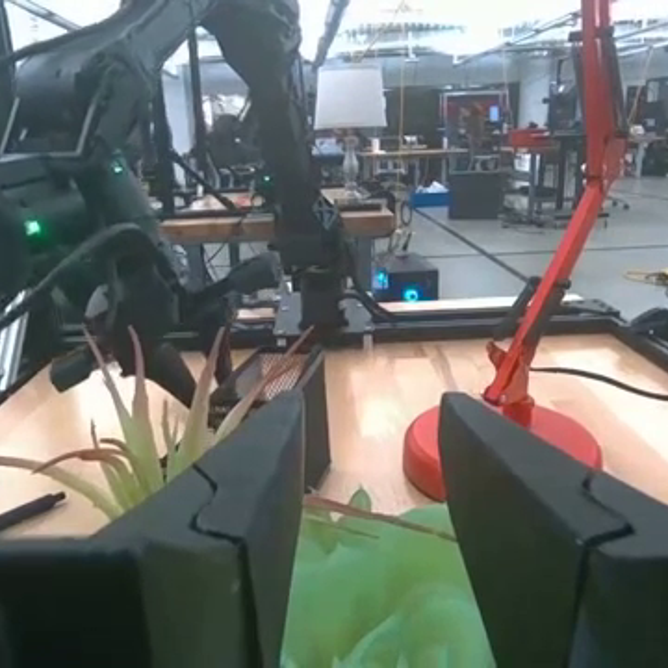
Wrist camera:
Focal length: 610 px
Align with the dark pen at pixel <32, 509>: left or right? Left
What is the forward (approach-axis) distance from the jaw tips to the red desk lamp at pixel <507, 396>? About 31.7 centimeters
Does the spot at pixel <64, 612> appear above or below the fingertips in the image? Below
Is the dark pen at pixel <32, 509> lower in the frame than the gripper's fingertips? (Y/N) Y
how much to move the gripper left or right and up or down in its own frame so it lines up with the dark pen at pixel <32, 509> Left: 22.0 centimeters, down: 21.8 centimeters
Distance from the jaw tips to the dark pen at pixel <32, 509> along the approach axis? About 26.8 centimeters
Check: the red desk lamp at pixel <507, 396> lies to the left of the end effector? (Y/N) N
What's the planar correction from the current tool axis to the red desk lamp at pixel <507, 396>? Right: 13.1 centimeters, down: 15.0 centimeters
